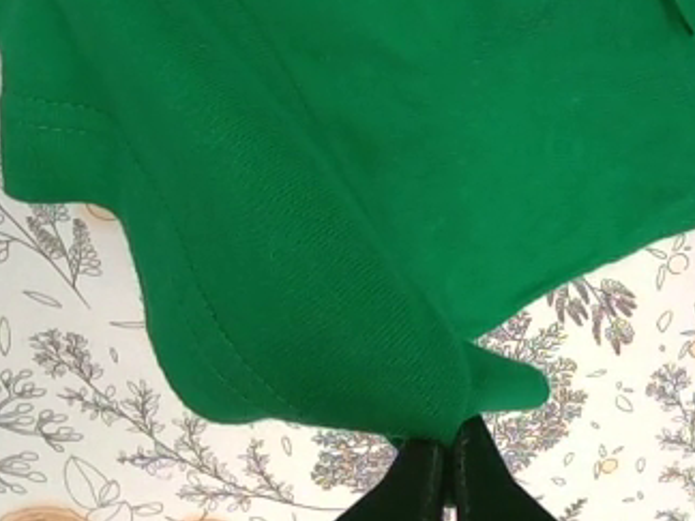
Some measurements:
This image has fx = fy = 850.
3D dist pixel (x=674, y=121) to pixel (x=612, y=472)	15 centimetres
farther from viewpoint pixel (x=376, y=95) vs pixel (x=488, y=335)	Pixel (x=488, y=335)
more distant of pixel (x=563, y=346) / pixel (x=674, y=121)	Pixel (x=563, y=346)
pixel (x=479, y=123)/pixel (x=612, y=472) farther from lens	Pixel (x=612, y=472)
pixel (x=605, y=123) distance from lens	25 centimetres
